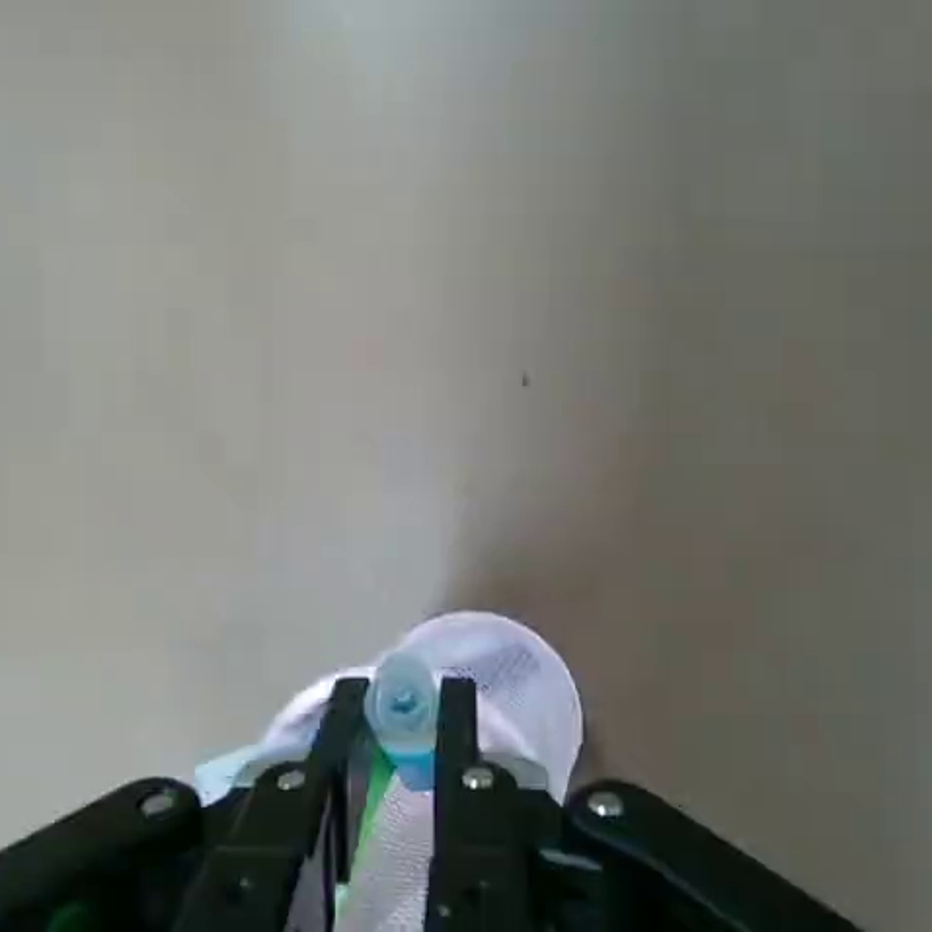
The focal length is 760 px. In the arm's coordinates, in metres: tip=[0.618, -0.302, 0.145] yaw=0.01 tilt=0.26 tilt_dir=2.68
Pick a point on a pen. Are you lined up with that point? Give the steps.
Pen: pixel (404, 710)
Going straight down, the gripper lands at: (407, 720)
Gap right in the picture ≈ 0.002 m
Gap up in the picture ≈ 0.005 m
Picture right, in the arm's axes = (cos(yaw), sin(yaw)) = (cos(0.01), sin(0.01)) = (1.000, 0.010)
Picture up, in the arm's axes = (-sin(yaw), cos(yaw)) = (-0.010, 1.000)
Move = gap right * picture right + gap up * picture up = 0.002 * (1.000, 0.010) + 0.005 * (-0.010, 1.000) = (0.002, 0.005) m
Target = tip + move = (0.618, -0.302) + (0.002, 0.005) = (0.620, -0.297) m
Distance to move = sqrt(0.002^2 + 0.005^2) = 0.005 m
Lined up (within 0.02 m)? 0.005 < 0.02, so yes
